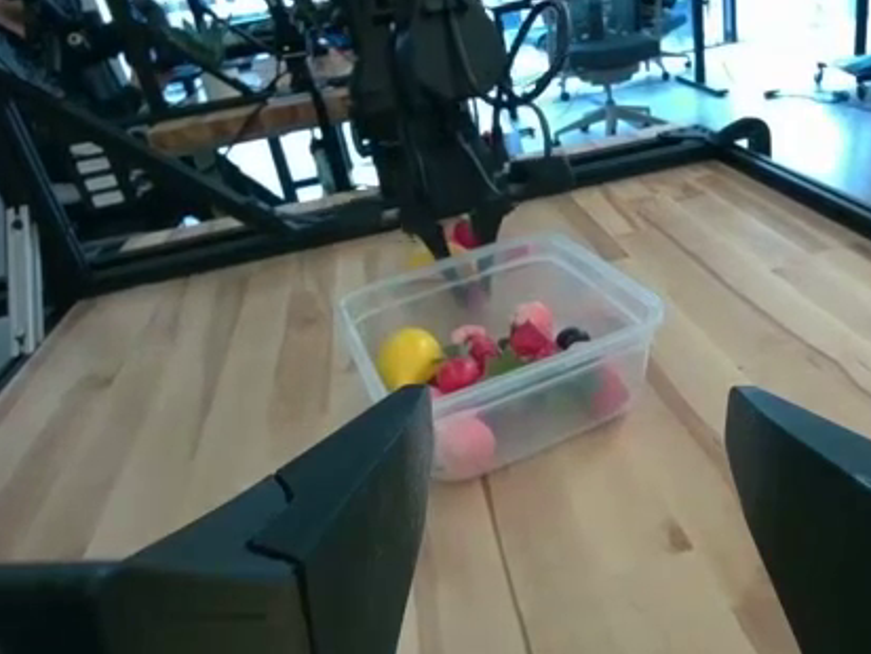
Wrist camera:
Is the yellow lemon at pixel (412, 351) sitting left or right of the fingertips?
Left.
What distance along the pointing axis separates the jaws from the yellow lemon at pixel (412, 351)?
Roughly 11.7 inches.
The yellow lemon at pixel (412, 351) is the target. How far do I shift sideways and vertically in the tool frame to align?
Left by 3.4 inches and down by 4.9 inches.
